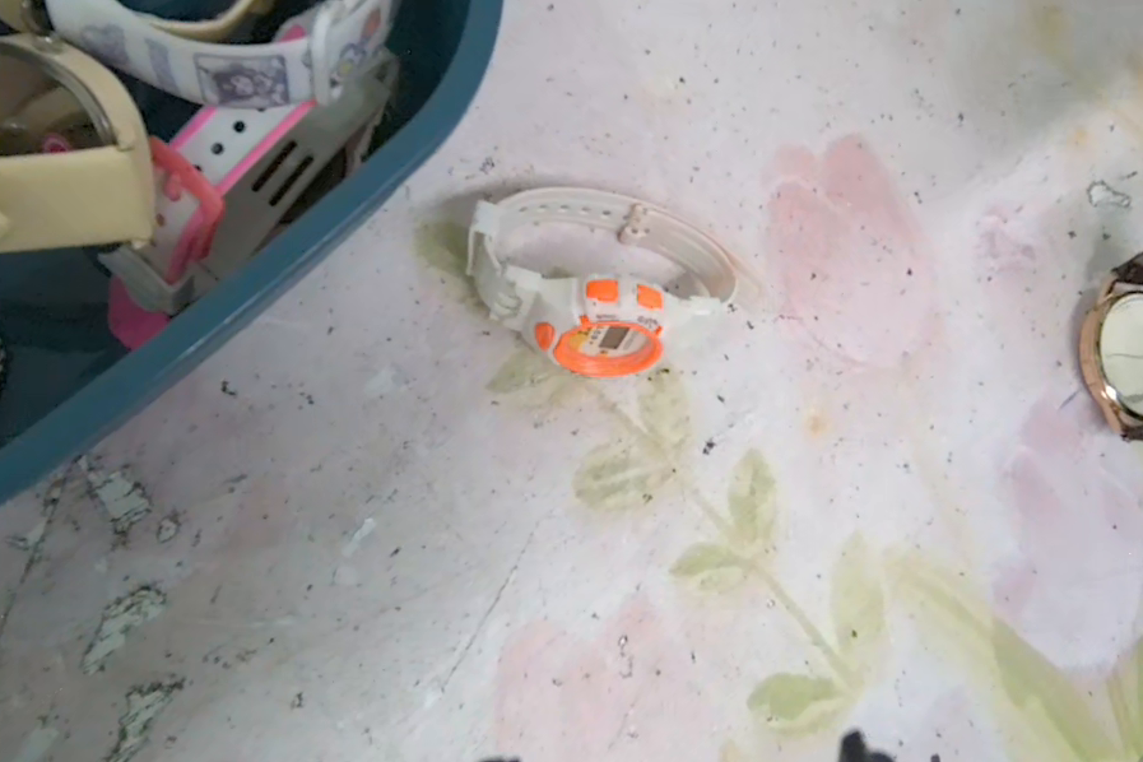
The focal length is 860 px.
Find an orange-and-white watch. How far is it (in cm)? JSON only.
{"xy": [593, 320], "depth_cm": 19.0}
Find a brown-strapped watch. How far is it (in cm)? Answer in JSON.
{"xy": [1137, 352], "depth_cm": 27.6}
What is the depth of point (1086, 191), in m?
0.285
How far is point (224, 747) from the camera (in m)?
0.179
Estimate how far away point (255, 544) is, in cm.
18.7
